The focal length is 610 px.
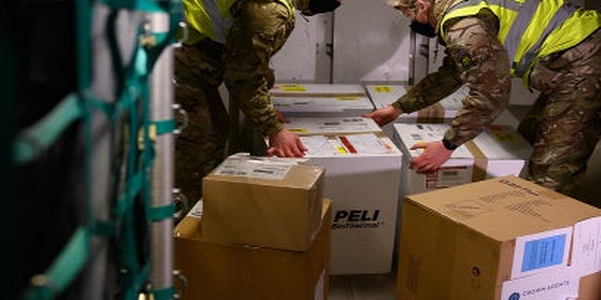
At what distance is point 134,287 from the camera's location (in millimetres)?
1113

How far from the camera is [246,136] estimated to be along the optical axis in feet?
11.6

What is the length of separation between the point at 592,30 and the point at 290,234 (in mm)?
1577

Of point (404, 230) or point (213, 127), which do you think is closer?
point (404, 230)

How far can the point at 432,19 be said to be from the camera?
2862mm

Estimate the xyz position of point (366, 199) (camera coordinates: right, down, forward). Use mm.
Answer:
(297, 223, 2768)

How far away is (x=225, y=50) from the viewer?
9.13 feet

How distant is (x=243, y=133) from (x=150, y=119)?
2.44 meters

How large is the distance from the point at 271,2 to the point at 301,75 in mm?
1123

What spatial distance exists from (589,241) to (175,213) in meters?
1.38

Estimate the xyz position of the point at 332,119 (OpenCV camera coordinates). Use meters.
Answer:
(0.16, -0.15, 3.08)

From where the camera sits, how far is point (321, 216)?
7.32 ft

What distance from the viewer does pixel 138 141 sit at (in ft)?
3.72

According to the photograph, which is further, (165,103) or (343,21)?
(343,21)

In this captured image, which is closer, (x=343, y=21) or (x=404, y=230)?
(x=404, y=230)

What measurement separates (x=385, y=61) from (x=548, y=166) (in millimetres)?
1269

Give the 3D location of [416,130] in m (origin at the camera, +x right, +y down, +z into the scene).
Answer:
(0.58, -0.10, 3.07)

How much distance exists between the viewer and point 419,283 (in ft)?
7.14

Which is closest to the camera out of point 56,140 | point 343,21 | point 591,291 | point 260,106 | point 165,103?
point 56,140

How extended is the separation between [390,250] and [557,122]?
0.93 meters

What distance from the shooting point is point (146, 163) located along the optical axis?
3.81 ft

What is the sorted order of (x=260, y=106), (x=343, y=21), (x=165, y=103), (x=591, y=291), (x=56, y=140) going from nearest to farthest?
(x=56, y=140) → (x=165, y=103) → (x=591, y=291) → (x=260, y=106) → (x=343, y=21)

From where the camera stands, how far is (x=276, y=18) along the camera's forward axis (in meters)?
2.52
